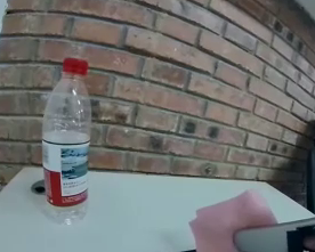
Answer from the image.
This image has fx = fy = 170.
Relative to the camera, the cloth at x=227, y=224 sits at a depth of 6 inches.
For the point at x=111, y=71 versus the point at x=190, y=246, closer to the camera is the point at x=190, y=246.
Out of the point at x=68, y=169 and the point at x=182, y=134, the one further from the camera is the point at x=182, y=134.
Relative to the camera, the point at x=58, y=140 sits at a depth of 8 inches.
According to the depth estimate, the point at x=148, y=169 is 18 inches from the camera.
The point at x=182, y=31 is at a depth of 17 inches.
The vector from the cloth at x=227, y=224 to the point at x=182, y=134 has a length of 13 inches.
